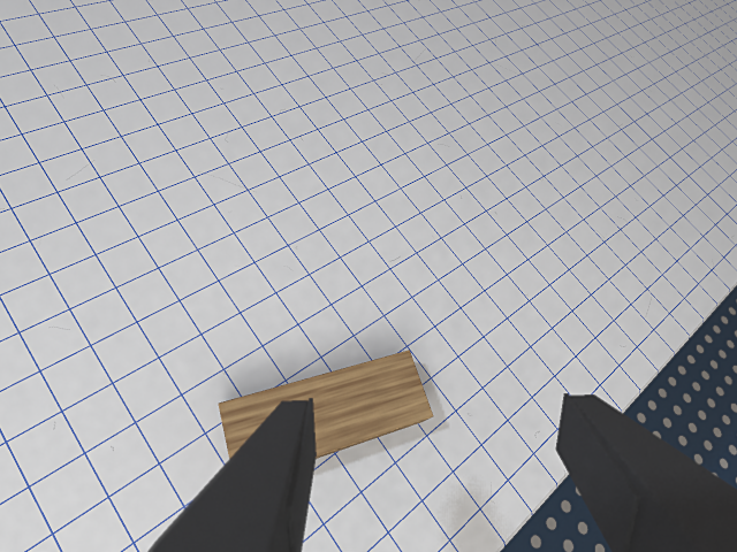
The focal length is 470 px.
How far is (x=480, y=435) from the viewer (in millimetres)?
211

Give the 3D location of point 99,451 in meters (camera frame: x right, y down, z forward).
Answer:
(-0.099, 0.065, 0.177)

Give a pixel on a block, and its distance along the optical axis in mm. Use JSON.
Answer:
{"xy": [340, 404], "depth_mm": 188}

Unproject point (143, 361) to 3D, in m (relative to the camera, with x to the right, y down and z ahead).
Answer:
(-0.091, 0.035, 0.194)

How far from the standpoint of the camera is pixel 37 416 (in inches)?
7.01

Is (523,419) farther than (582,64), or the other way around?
(582,64)

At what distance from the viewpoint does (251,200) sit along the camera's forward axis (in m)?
0.238

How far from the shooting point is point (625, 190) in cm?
30.4

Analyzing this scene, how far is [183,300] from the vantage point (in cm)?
20.9

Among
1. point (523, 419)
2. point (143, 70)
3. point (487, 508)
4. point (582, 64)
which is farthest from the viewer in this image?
point (582, 64)

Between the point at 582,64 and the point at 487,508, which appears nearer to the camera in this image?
the point at 487,508

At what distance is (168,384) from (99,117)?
142 millimetres

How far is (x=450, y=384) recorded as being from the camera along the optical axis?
0.716ft

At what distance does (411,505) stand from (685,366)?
52.15 inches

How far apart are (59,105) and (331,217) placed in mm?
143

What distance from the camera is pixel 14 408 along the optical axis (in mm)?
178

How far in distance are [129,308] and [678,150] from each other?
1.224ft

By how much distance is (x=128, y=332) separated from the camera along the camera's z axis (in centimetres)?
19.8
